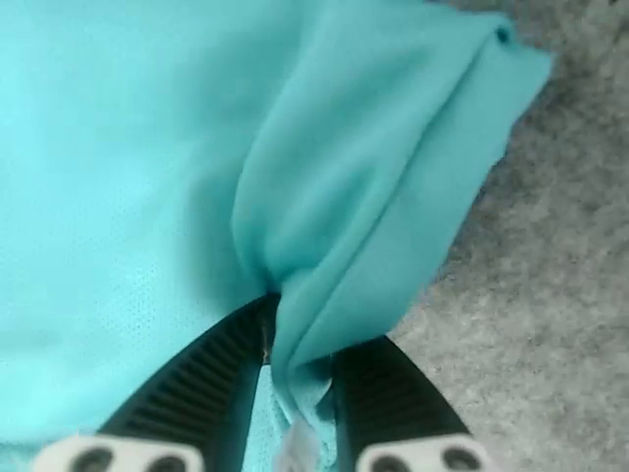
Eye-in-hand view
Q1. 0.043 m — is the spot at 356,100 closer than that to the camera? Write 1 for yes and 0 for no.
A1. 0

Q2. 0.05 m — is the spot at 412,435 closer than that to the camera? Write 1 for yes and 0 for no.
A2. 0

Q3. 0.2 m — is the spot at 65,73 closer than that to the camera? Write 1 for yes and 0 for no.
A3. 1

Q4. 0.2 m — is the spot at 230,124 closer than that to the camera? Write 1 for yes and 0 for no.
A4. 1

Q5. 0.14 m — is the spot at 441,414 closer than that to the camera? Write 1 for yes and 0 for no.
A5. 1

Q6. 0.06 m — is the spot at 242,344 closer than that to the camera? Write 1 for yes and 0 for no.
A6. 0

